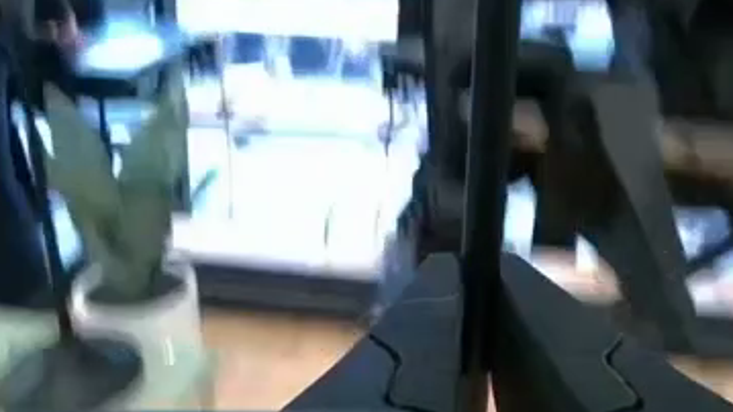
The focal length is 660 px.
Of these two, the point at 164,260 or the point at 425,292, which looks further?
the point at 164,260

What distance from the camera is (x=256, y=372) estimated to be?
569 mm

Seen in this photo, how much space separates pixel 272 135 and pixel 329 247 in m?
2.648

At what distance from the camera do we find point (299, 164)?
9.952ft

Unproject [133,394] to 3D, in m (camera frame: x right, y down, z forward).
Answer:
(-0.116, 0.094, 0.344)

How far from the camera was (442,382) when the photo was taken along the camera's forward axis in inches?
2.56

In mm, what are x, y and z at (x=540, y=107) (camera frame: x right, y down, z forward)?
(60, -34, 223)

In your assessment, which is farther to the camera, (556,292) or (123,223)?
(123,223)

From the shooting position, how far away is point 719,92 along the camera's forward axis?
211mm

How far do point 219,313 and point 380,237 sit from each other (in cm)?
20.4

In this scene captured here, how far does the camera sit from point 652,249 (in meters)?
0.181

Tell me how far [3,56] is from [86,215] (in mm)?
1114

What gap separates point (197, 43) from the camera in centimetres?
213.1

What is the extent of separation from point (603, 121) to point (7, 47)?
148.4 cm

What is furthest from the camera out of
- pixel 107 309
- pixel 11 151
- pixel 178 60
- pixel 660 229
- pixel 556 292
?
pixel 178 60

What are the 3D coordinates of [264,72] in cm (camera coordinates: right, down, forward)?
(-50.4, -67.3, 331.6)

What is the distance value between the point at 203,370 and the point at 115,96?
5.194 feet

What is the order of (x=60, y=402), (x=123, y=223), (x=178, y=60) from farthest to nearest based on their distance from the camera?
(x=178, y=60), (x=123, y=223), (x=60, y=402)

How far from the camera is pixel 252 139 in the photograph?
10.682 feet

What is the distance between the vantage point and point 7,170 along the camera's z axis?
1.504 metres

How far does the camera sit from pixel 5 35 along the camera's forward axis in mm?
1379

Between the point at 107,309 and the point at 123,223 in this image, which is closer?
the point at 123,223

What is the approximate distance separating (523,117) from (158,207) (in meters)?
0.343
